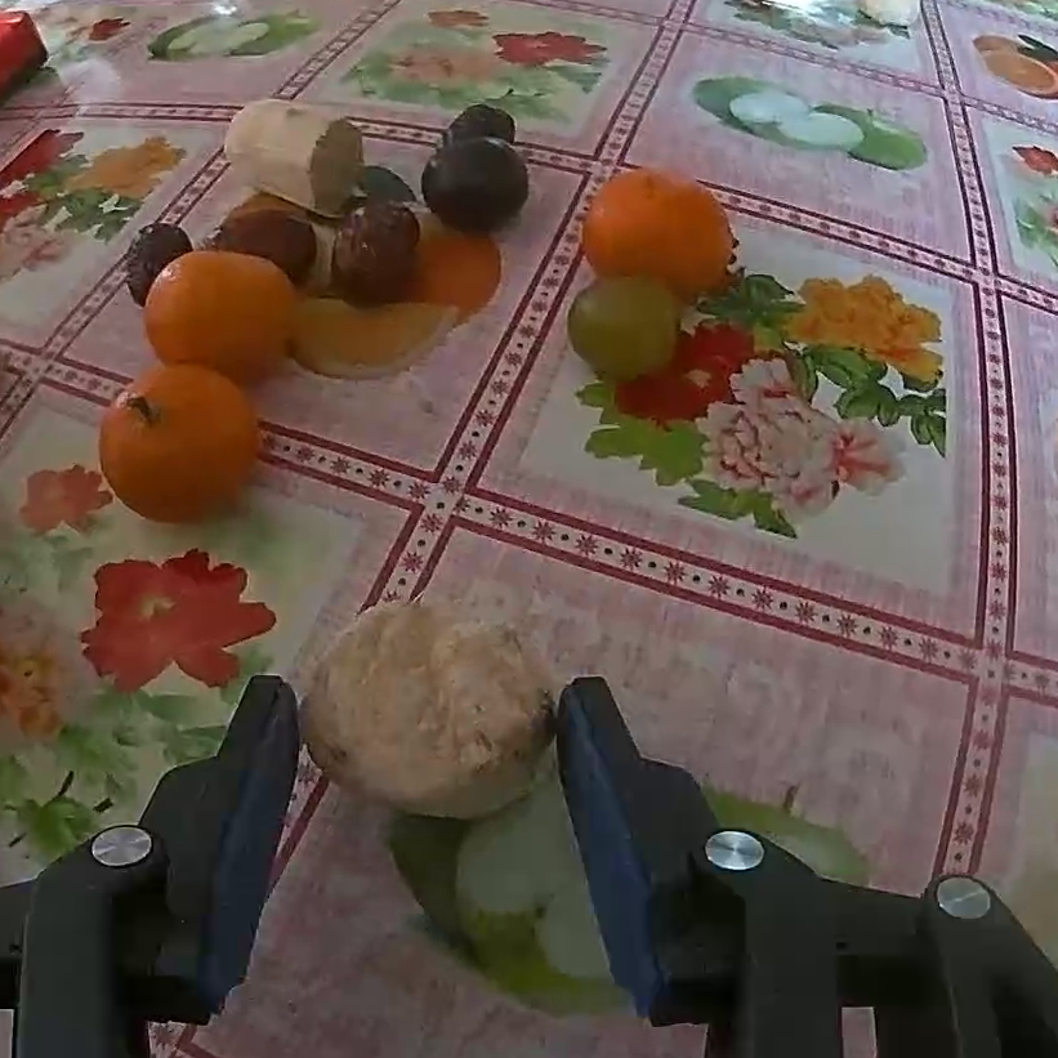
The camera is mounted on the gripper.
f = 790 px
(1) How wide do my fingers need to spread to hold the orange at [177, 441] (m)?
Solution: The physical width of the orange at [177, 441] comes out to 0.034 m.
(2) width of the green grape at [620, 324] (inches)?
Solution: The green grape at [620, 324] is approximately 1.0 in in width.
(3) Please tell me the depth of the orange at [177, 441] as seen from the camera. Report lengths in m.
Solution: The orange at [177, 441] has a depth from the camera of 0.151 m.
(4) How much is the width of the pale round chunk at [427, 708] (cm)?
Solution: Edge to edge, the pale round chunk at [427, 708] spans 3.6 cm.
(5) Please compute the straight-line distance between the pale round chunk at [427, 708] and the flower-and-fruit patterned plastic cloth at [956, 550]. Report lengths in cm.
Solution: The Euclidean distance from the pale round chunk at [427, 708] to the flower-and-fruit patterned plastic cloth at [956, 550] measures 12.1 cm.
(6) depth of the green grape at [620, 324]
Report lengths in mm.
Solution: In camera coordinates, the green grape at [620, 324] has a depth of 164 mm.
